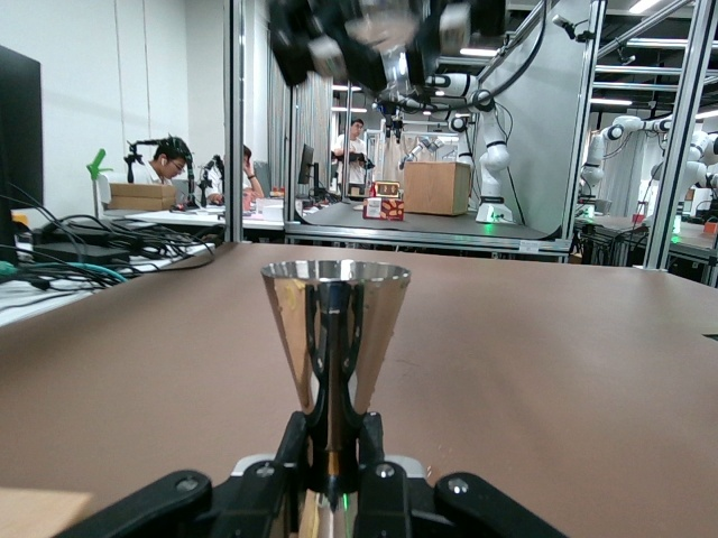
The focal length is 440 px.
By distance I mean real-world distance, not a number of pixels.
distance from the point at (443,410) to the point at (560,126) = 1953mm
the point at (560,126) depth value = 1963mm
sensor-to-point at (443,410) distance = 382mm
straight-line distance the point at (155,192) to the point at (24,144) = 1508mm
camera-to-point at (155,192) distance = 2320mm
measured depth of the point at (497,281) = 930mm
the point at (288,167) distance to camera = 1893mm
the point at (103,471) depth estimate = 278mm
